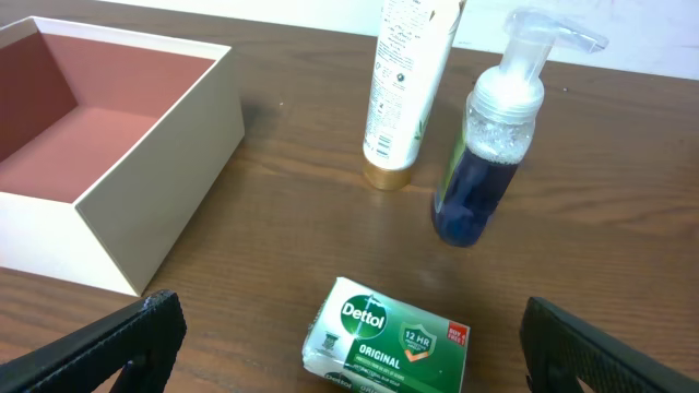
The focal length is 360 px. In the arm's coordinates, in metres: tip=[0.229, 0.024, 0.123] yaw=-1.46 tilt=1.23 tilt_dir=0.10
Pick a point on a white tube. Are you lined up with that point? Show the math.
White tube: pixel (418, 21)
Where the gripper would land if lowered vertically: below the picture
Offset right in the picture ≈ 0.044 m
Offset up in the picture ≈ 0.192 m
Picture right, in the arm's axes = (cos(yaw), sin(yaw)) = (cos(-1.46), sin(-1.46)) = (0.111, -0.994)
Picture up, in the arm's axes = (-sin(yaw), cos(yaw)) = (0.994, 0.111)
Move = offset right * picture right + offset up * picture up = 0.044 * (0.111, -0.994) + 0.192 * (0.994, 0.111) = (0.196, -0.022) m
Goal = tip + move = (0.229, 0.024) + (0.196, -0.022) = (0.425, 0.002) m
Distance to move = sqrt(0.196^2 + (-0.022)^2) = 0.197 m
Lined up (within 0.02 m)? 0.197 >= 0.02, so no
